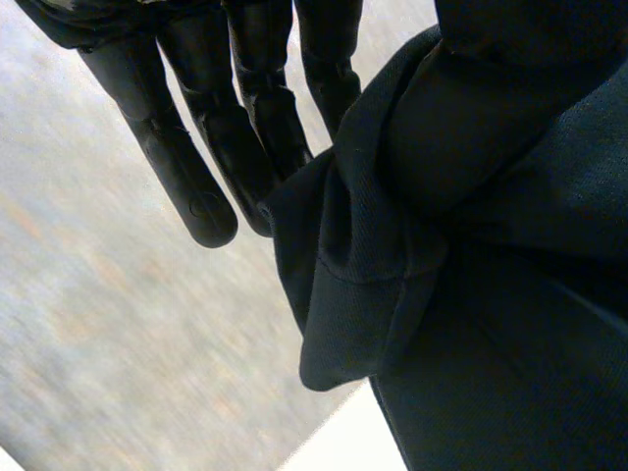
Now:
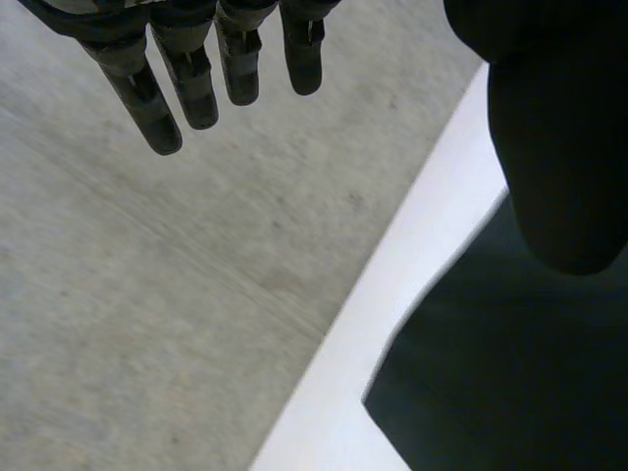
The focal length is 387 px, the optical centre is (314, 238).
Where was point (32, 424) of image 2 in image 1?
[207, 348]
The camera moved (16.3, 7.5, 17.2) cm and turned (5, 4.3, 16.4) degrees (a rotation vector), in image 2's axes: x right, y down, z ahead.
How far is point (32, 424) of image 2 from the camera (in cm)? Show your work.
Match in image 1: (207, 348)
Lens distortion: small
Without the rotation = (207, 348) rotated by (-5, -4.3, -16.4) degrees = (214, 420)
Disparity in x = 214 - 32 = 182 px
Pixels from centre = 214 - 314 = -100 px
Depth = (focal length * move right - pixels from centre * move ahead) / disparity = (387 * 16.3 - (-100) * 17.2) / 182 = (6308.1 - (-1720)) / 182 = 8028.1 / 182 = 44.1 cm
